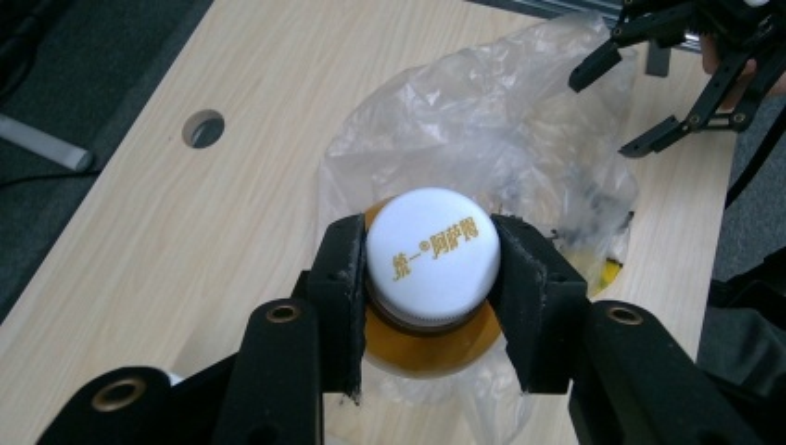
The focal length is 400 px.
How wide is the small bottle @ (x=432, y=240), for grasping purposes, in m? 0.027 metres
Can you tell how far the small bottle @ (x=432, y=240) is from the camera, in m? 0.091 metres
